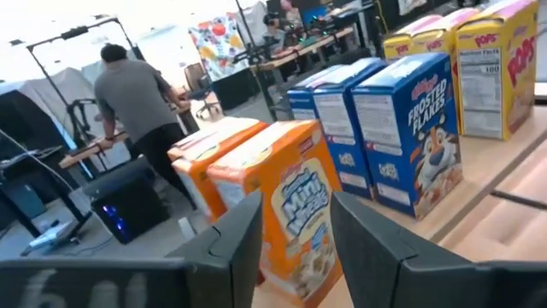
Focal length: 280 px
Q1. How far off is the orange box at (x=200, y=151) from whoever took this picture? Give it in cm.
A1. 21.3 cm

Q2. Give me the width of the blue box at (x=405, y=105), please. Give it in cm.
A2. 8.2 cm

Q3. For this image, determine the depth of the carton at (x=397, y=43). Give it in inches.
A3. 13.1 in

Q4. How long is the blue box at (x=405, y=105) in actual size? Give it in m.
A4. 0.134 m

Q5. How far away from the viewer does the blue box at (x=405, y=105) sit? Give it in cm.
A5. 19.8 cm

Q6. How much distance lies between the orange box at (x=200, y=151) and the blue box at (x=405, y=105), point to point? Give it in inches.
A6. 6.1 in

